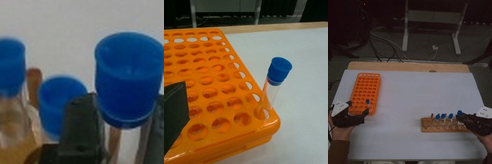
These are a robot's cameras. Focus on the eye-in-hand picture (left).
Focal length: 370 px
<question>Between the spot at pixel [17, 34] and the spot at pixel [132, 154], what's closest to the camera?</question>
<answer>the spot at pixel [132, 154]</answer>
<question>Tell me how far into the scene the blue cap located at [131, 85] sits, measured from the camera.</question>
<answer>about 0.072 metres</answer>
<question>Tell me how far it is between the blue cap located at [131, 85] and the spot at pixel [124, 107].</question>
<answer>about 0.006 metres</answer>
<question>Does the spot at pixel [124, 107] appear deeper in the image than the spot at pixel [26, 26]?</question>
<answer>no</answer>
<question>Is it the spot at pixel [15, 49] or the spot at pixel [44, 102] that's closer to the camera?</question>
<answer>the spot at pixel [44, 102]</answer>
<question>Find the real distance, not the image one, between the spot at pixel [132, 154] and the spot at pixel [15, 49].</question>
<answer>about 0.069 metres</answer>
